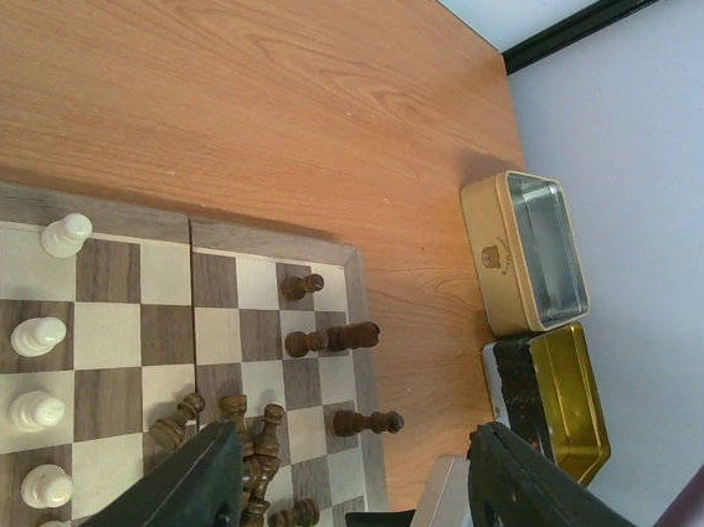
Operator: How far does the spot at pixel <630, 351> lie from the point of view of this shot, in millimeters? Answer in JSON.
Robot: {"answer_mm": 674}
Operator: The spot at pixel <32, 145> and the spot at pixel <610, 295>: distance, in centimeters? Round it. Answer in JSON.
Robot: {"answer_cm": 71}
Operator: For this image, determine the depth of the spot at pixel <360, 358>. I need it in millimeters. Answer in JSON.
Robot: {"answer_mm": 345}
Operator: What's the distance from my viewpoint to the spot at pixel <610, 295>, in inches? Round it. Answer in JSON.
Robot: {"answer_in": 27}
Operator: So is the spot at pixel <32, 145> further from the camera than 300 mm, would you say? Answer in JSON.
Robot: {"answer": false}
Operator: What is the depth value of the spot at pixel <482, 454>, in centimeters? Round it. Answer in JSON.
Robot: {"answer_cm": 9}
